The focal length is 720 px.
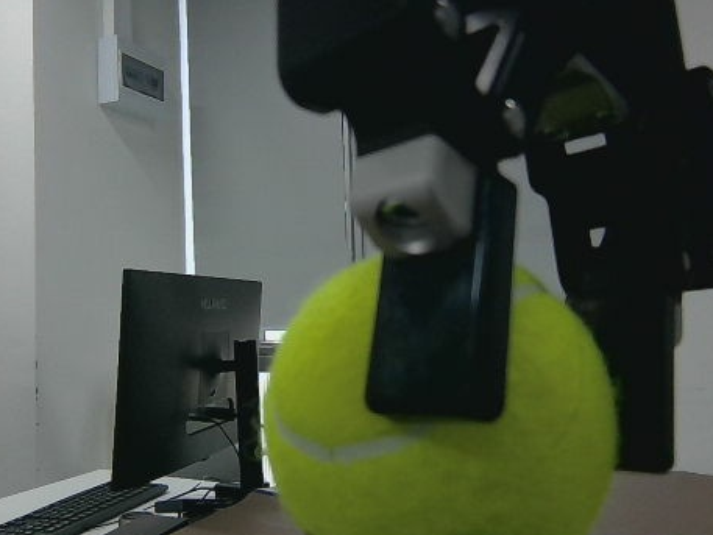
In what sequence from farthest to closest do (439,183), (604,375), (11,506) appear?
(11,506), (604,375), (439,183)

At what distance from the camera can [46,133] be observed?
2356mm

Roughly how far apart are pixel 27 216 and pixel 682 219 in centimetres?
240.7

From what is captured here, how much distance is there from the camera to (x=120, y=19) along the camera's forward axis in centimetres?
269.6

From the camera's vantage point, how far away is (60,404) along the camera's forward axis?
2.322 meters

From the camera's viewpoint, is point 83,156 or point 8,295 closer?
point 8,295

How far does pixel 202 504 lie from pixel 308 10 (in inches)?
48.30

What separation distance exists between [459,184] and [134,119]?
2.866m

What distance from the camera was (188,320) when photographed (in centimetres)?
118.4

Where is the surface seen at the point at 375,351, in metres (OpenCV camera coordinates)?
(0.003, 0.014, 0.118)

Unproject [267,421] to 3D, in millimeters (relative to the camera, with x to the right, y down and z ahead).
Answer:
(-17, 29, 136)

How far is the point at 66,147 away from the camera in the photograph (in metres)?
2.441

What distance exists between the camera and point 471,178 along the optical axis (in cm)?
11.6

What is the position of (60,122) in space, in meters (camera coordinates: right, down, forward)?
(-1.009, -0.495, 2.420)

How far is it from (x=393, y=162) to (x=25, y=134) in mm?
2492

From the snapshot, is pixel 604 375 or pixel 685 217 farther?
pixel 685 217

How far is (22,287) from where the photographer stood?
228.1 centimetres

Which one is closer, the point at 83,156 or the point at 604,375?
the point at 604,375

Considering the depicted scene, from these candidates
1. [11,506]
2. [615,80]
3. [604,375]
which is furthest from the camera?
[11,506]

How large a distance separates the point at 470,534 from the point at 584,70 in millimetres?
96

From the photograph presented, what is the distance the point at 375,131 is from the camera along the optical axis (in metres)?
0.114

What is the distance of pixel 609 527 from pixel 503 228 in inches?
36.32

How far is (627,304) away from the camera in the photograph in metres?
0.184
